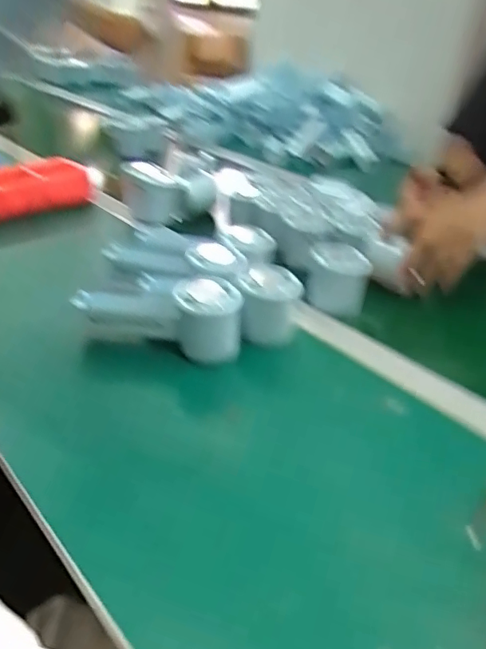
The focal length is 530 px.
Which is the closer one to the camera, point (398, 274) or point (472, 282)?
point (398, 274)

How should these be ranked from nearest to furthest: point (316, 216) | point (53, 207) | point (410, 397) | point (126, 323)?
point (410, 397)
point (126, 323)
point (316, 216)
point (53, 207)

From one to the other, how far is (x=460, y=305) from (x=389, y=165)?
0.485 m

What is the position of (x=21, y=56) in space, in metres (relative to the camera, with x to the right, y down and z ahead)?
(-0.667, -0.805, 1.687)

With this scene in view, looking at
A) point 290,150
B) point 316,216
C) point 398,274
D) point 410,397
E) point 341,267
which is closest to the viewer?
point 410,397

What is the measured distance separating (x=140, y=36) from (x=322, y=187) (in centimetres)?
121.6

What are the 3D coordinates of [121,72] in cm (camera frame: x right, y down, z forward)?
(-35.7, -74.4, 164.4)

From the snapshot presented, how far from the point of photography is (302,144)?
3.735 ft

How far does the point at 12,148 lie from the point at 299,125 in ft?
1.848

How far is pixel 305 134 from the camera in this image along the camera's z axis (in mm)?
1131

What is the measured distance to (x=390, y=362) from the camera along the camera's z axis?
502 mm

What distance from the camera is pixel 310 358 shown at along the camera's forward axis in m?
0.488

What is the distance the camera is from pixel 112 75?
5.288ft

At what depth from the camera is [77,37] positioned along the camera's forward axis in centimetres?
177.3

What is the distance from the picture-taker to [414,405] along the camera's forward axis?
43.8cm

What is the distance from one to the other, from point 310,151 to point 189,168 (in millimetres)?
388

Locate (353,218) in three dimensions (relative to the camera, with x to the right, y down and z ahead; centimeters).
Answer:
(14.0, -13.2, 67.2)

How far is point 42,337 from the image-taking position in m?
0.619

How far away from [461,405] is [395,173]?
0.722 meters

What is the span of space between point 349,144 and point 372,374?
2.521 feet

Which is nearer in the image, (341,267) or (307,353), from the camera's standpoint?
(307,353)

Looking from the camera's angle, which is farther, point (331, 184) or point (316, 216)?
point (331, 184)

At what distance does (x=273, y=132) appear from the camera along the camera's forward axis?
1196 millimetres
